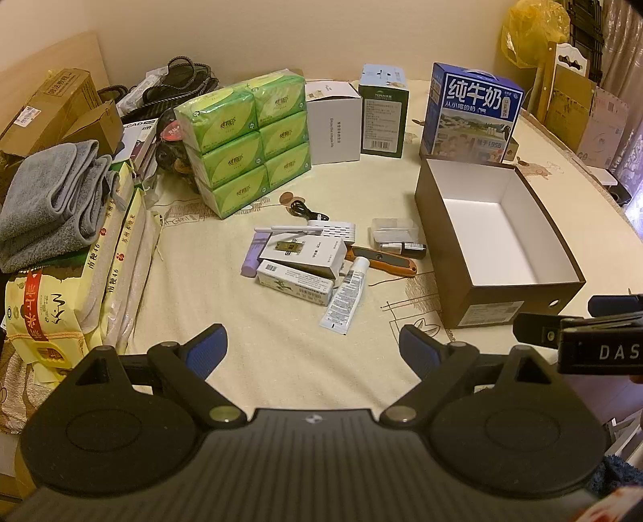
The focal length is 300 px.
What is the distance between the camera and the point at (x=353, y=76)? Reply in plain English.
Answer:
From the viewpoint of this photo, the point at (x=353, y=76) is 48.6 inches away.
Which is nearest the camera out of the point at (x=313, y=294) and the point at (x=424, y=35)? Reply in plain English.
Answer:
Depth-wise, of the point at (x=313, y=294) and the point at (x=424, y=35), the nearer is the point at (x=313, y=294).
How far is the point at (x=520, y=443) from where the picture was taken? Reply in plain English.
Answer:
The distance from the camera to the point at (x=520, y=443) comes out to 1.6 inches.
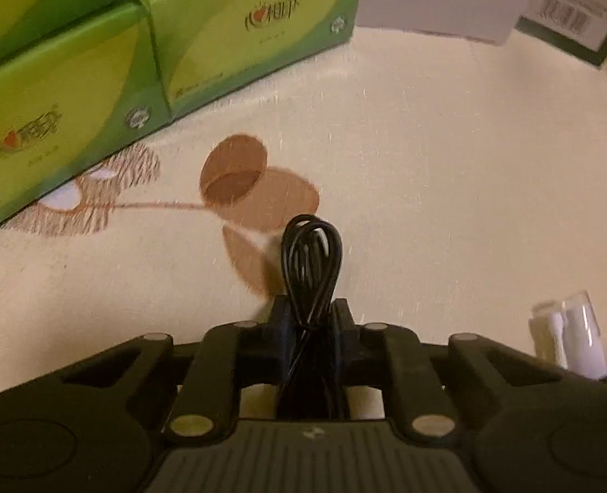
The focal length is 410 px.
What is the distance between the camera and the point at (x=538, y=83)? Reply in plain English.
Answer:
From the viewpoint of this photo, the point at (x=538, y=83) is 10.2 inches away.
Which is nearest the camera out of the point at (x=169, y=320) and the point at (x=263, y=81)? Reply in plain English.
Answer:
Depth-wise, of the point at (x=169, y=320) and the point at (x=263, y=81), the nearer is the point at (x=169, y=320).
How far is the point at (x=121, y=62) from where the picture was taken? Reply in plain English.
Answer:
The distance from the camera to the point at (x=121, y=62) comes out to 6.0 inches.
